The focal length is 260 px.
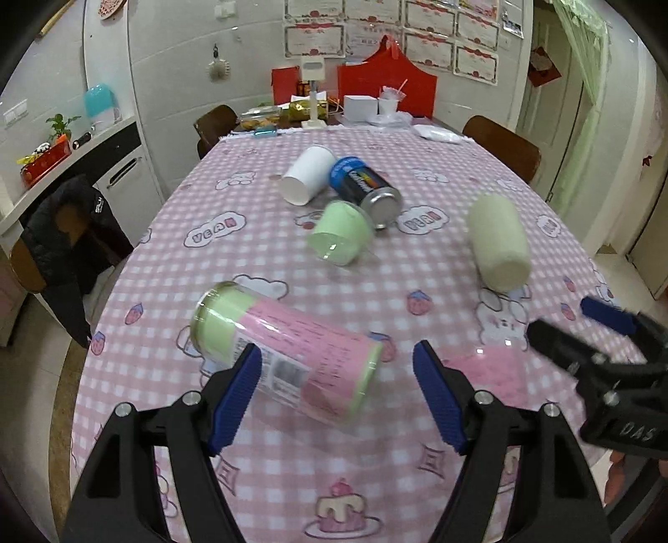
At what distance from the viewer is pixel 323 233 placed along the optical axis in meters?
0.26

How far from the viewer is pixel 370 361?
5.64 inches

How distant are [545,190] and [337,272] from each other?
7.765 ft

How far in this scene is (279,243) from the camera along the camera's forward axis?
312 millimetres

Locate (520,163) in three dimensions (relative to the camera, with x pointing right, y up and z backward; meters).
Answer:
(0.610, 0.385, -0.623)

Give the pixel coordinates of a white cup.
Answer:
(306, 175)

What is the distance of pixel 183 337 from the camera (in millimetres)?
219

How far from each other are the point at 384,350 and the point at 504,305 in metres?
0.16

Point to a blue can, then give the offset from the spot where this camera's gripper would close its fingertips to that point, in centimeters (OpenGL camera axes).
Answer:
[367,188], offset (3.7, 14.2, -15.9)

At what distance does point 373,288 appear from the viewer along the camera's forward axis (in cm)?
26.6

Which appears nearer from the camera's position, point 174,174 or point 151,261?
point 151,261

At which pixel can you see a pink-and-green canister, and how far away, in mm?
[287, 356], 145 mm

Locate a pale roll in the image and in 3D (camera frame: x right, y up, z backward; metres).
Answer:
(498, 242), at (0.172, 0.040, -0.231)

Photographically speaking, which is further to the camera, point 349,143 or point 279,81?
point 279,81

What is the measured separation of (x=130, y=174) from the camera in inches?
36.05

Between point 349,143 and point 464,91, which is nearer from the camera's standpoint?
point 349,143

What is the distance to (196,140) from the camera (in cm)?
105.7

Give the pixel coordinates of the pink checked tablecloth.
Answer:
(375, 292)

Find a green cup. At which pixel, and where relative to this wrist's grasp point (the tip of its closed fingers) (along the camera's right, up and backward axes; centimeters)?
(342,239), offset (0.7, 7.5, -12.2)

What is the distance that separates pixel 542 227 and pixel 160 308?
2.036 feet

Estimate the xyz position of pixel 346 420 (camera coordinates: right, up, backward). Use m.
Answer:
(0.006, -0.082, -0.134)

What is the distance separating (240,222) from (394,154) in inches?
15.33

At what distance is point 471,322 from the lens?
23.5cm
